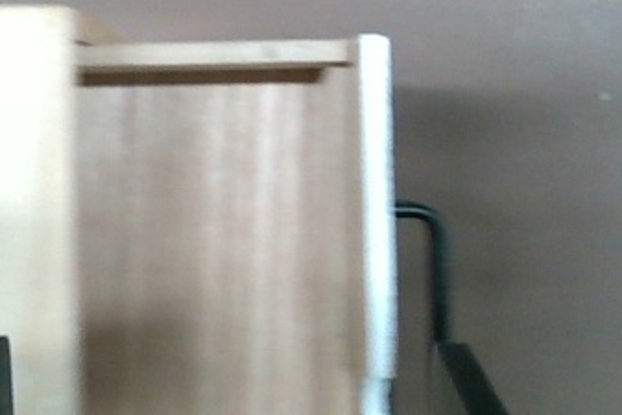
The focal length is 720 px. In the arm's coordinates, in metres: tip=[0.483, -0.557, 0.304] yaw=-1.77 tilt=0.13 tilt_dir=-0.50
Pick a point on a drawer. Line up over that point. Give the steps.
Drawer: pixel (226, 288)
Spot straight below the gripper: (233, 254)
Offset right in the image ~ -0.004 m
Offset up in the image ~ -0.017 m
Image right, in the arm's axes = (cos(yaw), sin(yaw)) = (cos(-1.77), sin(-1.77)) = (-0.198, -0.980)
Image up, in the arm's axes = (-sin(yaw), cos(yaw)) = (0.980, -0.198)
Move = offset right * image right + offset up * image up = -0.004 * (-0.198, -0.980) + (-0.017) * (0.980, -0.198) = (-0.016, 0.007) m
Target = tip + move = (0.483, -0.557) + (-0.016, 0.007) = (0.467, -0.550) m
Distance to move = sqrt((-0.016)**2 + 0.007**2) = 0.017 m
Lined up before moving (within 0.02 m)? 0.017 < 0.02, so yes
